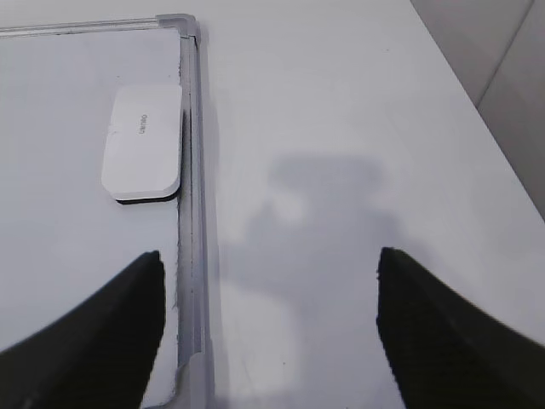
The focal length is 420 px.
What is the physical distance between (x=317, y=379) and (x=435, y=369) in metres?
0.213

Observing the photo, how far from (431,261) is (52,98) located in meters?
0.394

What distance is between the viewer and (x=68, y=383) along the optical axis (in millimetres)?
66

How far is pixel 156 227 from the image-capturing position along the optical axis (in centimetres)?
33.9

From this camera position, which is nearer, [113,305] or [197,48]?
[113,305]

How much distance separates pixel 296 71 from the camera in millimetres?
473

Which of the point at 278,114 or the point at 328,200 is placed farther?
the point at 278,114

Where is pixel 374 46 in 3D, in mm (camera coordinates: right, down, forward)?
(119, -170, 502)

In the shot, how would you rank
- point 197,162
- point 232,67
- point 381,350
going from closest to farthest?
point 381,350
point 197,162
point 232,67

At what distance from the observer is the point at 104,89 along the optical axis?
44.0cm

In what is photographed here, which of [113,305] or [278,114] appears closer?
[113,305]

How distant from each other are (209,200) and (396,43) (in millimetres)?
310

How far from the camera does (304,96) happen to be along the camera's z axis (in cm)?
44.7

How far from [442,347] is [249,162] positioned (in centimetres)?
31.9

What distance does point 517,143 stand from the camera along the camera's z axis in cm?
56.8

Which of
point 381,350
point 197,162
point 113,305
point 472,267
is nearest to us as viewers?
point 113,305

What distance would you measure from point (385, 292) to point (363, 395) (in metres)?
0.194

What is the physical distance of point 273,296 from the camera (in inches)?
12.30

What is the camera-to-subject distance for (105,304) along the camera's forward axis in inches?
3.45

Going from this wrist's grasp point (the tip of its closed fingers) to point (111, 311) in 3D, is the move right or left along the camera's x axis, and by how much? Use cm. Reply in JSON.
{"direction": "left", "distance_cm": 3.2}

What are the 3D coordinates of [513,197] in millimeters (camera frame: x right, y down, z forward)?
(211, 7, 372)

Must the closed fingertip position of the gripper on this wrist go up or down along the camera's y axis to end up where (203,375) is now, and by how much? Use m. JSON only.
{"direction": "down", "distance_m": 0.091}

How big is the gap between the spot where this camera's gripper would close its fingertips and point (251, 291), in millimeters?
201

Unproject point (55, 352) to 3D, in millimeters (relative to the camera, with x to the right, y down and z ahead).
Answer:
(-37, 28, 71)

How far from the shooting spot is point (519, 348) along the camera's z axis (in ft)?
0.237

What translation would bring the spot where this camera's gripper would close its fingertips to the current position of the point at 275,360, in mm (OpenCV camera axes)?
(2, 91, 165)

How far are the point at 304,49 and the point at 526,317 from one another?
0.353m
